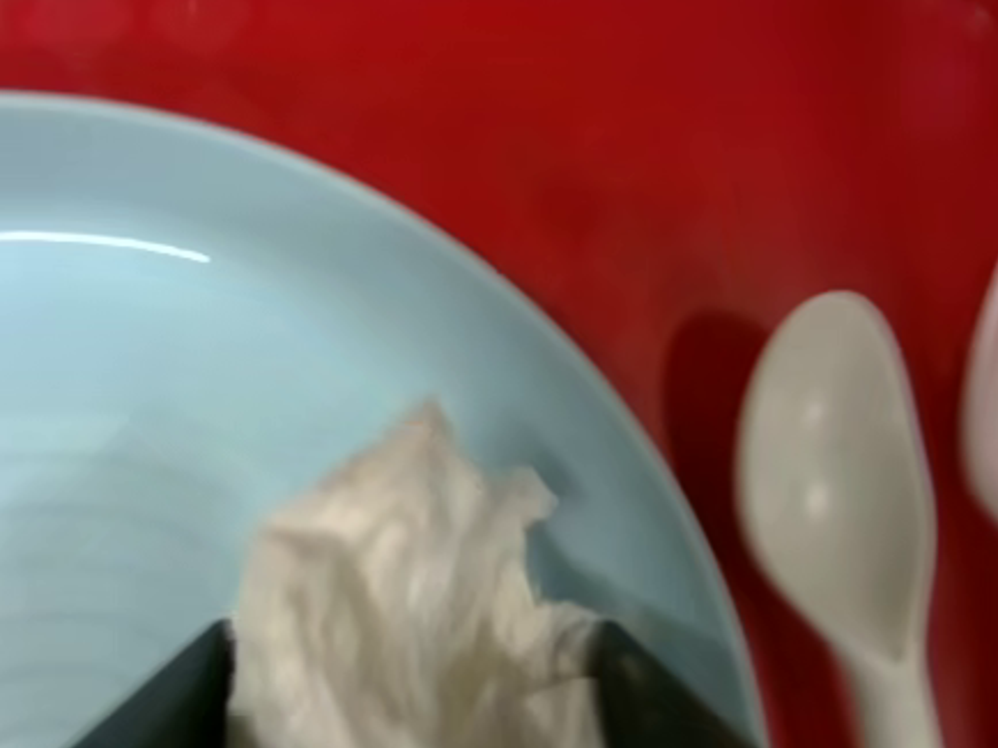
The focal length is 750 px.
Which one, up or down in the camera frame, makes the tool point straight at the plate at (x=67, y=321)? Answer: up
Within 3 centimetres, is the end effector aimed at the red tray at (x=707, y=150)? Answer: no
Is the gripper going to be short of the plate even after moving 5 centimetres in the direction it points? Answer: no
Please say if the plate is on the left or right of the tool. Answer: left
